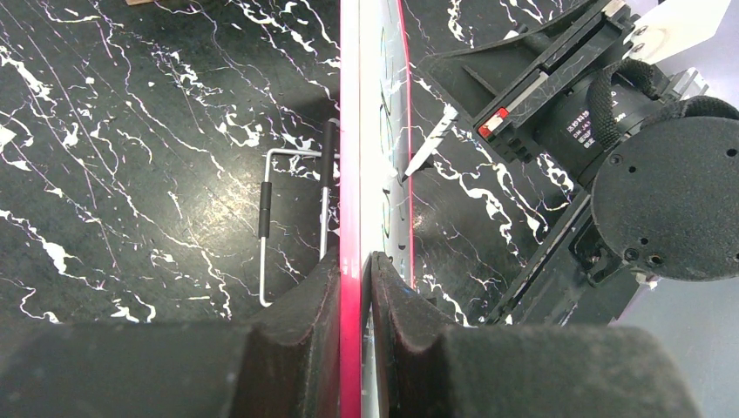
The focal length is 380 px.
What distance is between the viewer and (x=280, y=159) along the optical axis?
0.37 metres

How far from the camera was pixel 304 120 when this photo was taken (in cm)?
38.6

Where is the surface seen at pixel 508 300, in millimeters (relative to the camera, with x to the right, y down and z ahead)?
(169, 102, 435)

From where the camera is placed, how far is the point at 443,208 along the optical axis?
1.388ft

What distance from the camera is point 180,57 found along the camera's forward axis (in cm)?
35.6

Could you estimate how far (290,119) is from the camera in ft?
1.25

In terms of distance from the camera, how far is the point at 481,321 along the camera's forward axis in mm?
421

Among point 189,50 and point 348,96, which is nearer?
point 348,96

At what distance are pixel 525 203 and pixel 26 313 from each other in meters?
0.50

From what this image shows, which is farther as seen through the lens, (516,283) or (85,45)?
(516,283)

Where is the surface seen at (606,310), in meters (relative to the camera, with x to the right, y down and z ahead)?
(0.312, 0.125, 0.476)

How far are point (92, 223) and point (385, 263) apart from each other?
307mm

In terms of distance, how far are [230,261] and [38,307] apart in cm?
15.0

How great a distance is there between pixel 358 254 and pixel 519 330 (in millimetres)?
83

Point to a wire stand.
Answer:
(265,209)

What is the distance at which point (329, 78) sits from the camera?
1.312 ft

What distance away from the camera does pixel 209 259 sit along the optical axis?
0.34m

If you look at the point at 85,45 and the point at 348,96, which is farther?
the point at 85,45
